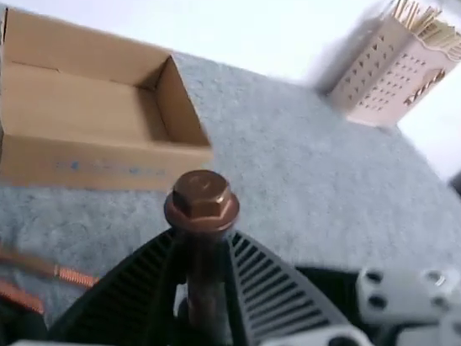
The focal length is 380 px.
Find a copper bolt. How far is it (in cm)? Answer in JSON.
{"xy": [201, 205], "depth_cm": 10.6}
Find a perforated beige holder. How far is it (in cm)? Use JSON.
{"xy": [397, 70], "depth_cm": 61.9}
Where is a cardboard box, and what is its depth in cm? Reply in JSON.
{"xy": [97, 110], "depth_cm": 35.1}
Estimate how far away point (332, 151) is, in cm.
52.2
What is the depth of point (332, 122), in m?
0.593
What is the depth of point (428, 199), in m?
0.562
